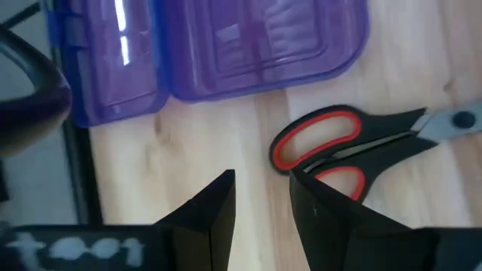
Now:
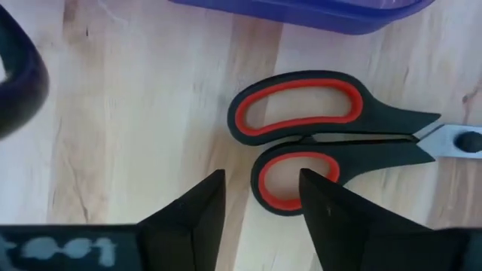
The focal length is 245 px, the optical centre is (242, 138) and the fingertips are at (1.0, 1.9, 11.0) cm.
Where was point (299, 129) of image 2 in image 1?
[322, 154]
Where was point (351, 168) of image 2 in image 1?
[372, 170]
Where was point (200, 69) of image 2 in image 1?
[242, 134]
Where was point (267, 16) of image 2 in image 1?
[272, 89]
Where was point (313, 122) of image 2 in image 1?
[330, 145]
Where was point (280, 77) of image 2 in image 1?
[297, 122]
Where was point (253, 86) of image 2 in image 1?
[280, 134]
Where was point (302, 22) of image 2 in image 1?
[295, 85]
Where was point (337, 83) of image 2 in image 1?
[336, 114]
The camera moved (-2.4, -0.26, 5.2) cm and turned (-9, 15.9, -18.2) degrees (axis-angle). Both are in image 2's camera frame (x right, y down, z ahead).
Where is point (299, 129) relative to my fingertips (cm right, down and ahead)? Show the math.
Match in image 1: (322, 154)
Lens distortion: small
Corrected for the turn = (322, 154) rotated by (9, -15.9, 18.2) degrees = (250, 129)
Shift in x = 250 - 299 = -49 px
Pixels from centre = 250 - 242 = 8 px
Depth = (focal length × move right - pixels from centre × move ahead) / shift = (245 × (-2.4) - 8 × 5.2) / (-49) = (-588 - 41.6) / (-49) = -629.6 / (-49) = 12.8 cm
Right of the camera = (x - centre x) × depth / focal length = (299 - 242) × 12.8 / 245 = 3.0 cm
Down from the camera = (y - centre y) × depth / focal length = (129 - 138) × 12.8 / 245 = -0.5 cm
From the fingertips = (right, down, depth) - fingertips = (3.0, -0.5, 12.8) - (1.0, 1.9, 11.0) = (2.0, -2.4, 1.8) cm
Is that point where the fingertips would close? no
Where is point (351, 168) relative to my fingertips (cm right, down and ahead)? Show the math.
Match in image 1: (372, 170)
Lens distortion: small
Corrected for the turn = (372, 170) rotated by (9, -15.9, 18.2) degrees = (285, 155)
Shift in x = 285 - 351 = -66 px
Pixels from centre = 285 - 242 = 43 px
Depth = (focal length × move right - pixels from centre × move ahead) / shift = (245 × (-2.4) - 43 × 5.2) / (-66) = (-588 - 223.6) / (-66) = -811.6 / (-66) = 12.3 cm
Right of the camera = (x - centre x) × depth / focal length = (351 - 242) × 12.3 / 245 = 5.5 cm
Down from the camera = (y - centre y) × depth / focal length = (168 - 138) × 12.3 / 245 = 1.5 cm
From the fingertips = (right, down, depth) - fingertips = (5.5, 1.5, 12.3) - (1.0, 1.9, 11.0) = (4.5, -0.4, 1.3) cm
Is that point where the fingertips would close? maybe
